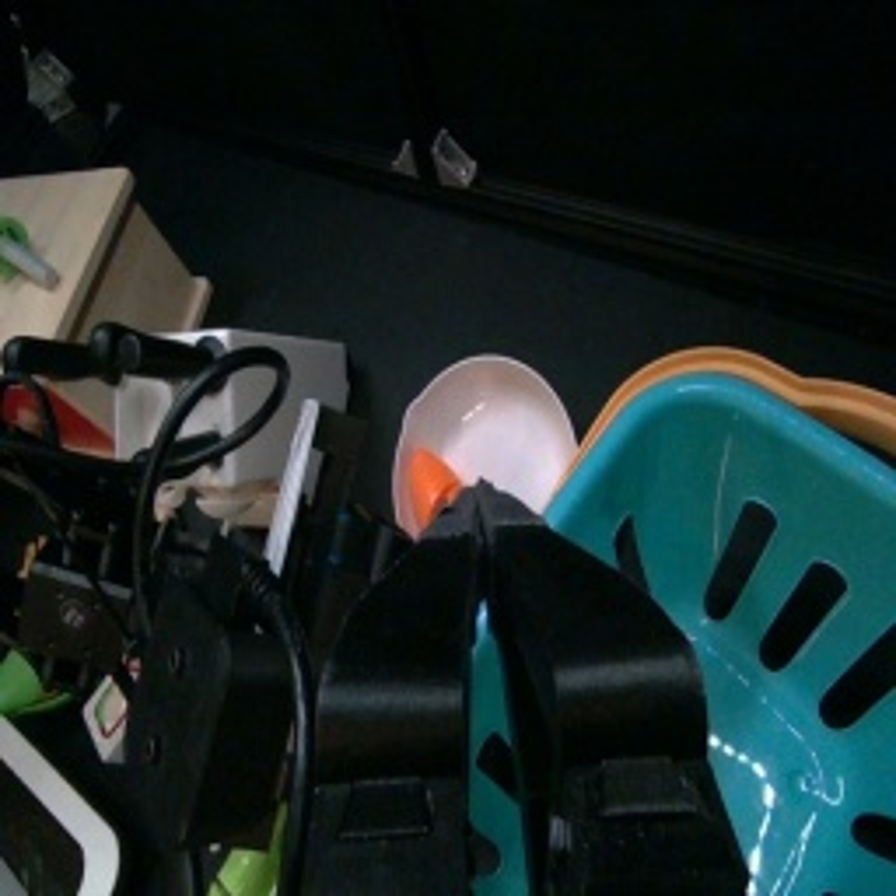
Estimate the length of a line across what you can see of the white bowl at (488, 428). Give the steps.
Real span ≈ 11.0 cm
Opposite edges: (396, 453), (568, 423)
Apparent span = √((568 − 396)² + (453 − 423)²) = 175 px
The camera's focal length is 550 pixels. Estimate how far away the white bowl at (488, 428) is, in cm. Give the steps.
Distance = focal length × real span / apparent span = 550 × 11.0 / 175 = 34.6 cm
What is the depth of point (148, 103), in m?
0.634
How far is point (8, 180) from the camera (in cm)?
45.8
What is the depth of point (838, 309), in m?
0.339
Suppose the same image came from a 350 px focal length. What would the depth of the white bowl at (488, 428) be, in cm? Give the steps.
Distance = focal length × real span / apparent span = 350 × 11.0 / 175 = 22.0 cm
